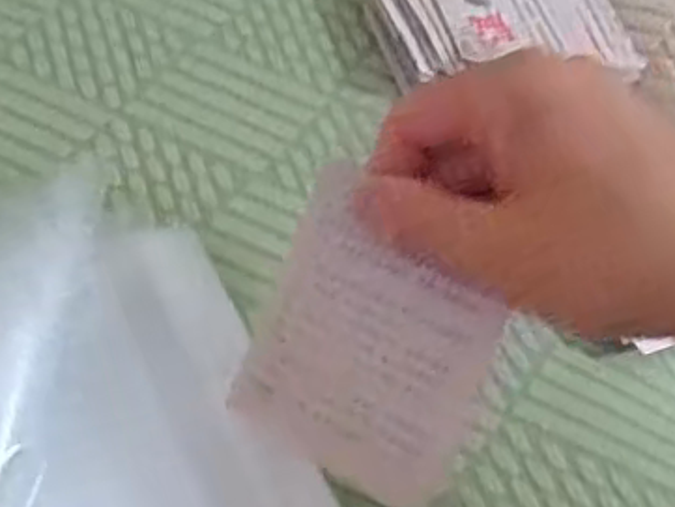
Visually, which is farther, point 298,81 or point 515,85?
point 298,81

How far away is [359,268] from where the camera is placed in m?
0.35

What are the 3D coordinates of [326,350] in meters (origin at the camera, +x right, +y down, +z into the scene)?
(-0.004, 0.033, 0.354)

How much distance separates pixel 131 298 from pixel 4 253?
0.198 ft

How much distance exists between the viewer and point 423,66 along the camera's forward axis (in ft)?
1.60

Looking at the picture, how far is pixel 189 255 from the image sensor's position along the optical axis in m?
0.41

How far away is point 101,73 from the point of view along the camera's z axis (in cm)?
47.8

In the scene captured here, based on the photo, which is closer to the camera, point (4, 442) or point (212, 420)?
point (4, 442)

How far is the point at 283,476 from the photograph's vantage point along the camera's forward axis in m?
0.37

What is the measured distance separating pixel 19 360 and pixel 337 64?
23.3 centimetres

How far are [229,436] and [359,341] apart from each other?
6.7cm

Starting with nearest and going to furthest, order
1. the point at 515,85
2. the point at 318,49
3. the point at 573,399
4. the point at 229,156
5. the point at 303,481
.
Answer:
1. the point at 515,85
2. the point at 303,481
3. the point at 573,399
4. the point at 229,156
5. the point at 318,49

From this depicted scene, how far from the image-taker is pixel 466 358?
333 mm

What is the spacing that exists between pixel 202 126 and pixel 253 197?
0.149 feet

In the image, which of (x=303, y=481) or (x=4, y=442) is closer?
(x=4, y=442)

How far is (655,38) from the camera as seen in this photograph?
0.54 meters

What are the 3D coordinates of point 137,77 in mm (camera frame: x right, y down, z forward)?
(-92, -81, 479)

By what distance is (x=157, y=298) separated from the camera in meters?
0.40

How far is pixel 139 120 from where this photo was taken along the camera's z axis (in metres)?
0.47

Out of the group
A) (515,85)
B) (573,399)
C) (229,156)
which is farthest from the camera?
(229,156)

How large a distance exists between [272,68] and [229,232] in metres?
0.10

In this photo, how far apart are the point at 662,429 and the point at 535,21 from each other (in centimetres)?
21.2

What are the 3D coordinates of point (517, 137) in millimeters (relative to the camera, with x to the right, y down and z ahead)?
(51, -33, 308)
